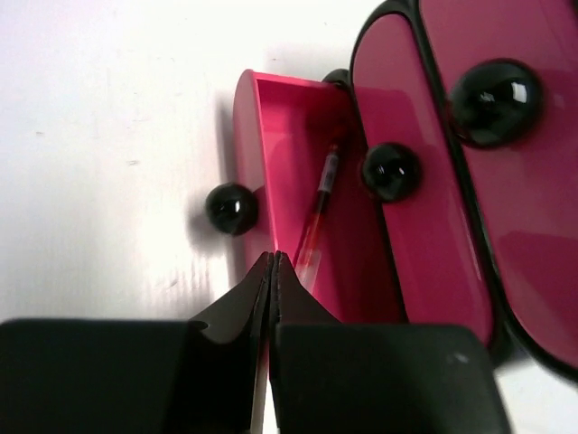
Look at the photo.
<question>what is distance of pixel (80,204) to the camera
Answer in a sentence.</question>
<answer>Pixel (80,204) sits 202 millimetres from the camera.</answer>
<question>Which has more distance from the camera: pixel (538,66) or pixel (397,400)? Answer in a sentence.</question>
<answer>Between pixel (397,400) and pixel (538,66), the one lying at greater depth is pixel (538,66).</answer>
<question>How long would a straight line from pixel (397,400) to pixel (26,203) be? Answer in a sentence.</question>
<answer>The segment joining pixel (397,400) and pixel (26,203) has a length of 225 millimetres.</answer>
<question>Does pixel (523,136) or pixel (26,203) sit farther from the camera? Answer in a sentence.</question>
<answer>From the camera's viewpoint, the farther of pixel (523,136) and pixel (26,203) is pixel (26,203).</answer>
